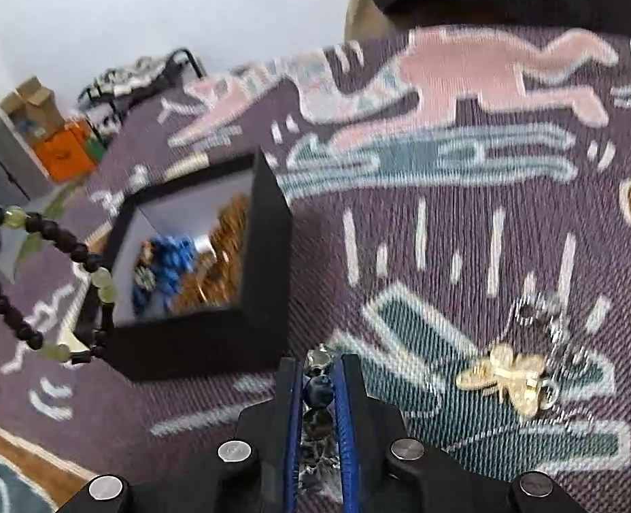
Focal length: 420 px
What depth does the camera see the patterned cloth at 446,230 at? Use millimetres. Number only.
239
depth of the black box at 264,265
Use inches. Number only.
8.3
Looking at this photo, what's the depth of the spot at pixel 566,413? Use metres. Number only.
0.151
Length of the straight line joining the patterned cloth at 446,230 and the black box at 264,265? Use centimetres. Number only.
10.9
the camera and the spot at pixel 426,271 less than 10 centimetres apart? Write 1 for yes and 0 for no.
0
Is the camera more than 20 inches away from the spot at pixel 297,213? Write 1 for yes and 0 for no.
0
